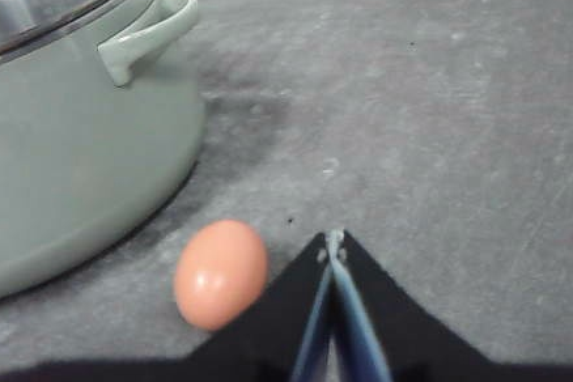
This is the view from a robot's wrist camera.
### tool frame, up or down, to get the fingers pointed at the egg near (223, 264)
Shift down.

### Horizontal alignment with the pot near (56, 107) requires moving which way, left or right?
Hmm, left.

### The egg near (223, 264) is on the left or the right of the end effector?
It's left for the egg near (223, 264).

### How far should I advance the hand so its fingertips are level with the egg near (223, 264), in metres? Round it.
The egg near (223, 264) is 0.12 m ahead.

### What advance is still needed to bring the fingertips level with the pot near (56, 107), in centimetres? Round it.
16 cm more.

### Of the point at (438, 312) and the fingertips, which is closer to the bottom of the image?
The point at (438, 312) is nearer the bottom of the image than the fingertips.

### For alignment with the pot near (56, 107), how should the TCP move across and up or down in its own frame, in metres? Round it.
The gripper should go 0.14 m to the left and 0.02 m down.

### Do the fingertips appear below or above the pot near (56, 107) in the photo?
The fingertips appear below the pot near (56, 107) in the photo.

